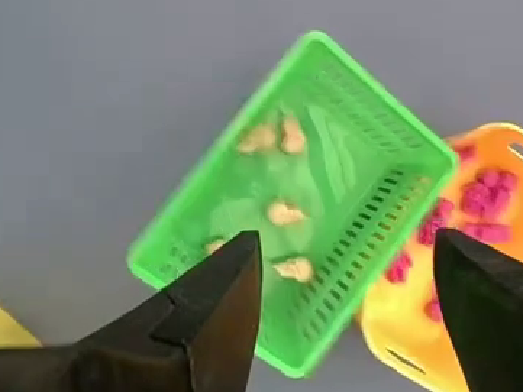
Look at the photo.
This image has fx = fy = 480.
Operator: need the TCP aimed at the orange tray at <409, 342>, camera frame up or down?
Robot: down
Operator: How far is the green tray at <367, 178> from where the fingertips are?
Robot: 20.3 cm
Operator: How far does the hand have to reach forward to get level with the orange tray at <409, 342>?
Robot: 16.4 cm
Operator: Relative to my fingertips, how far to the side is the orange tray at <409, 342>?
Robot: right 6.2 cm
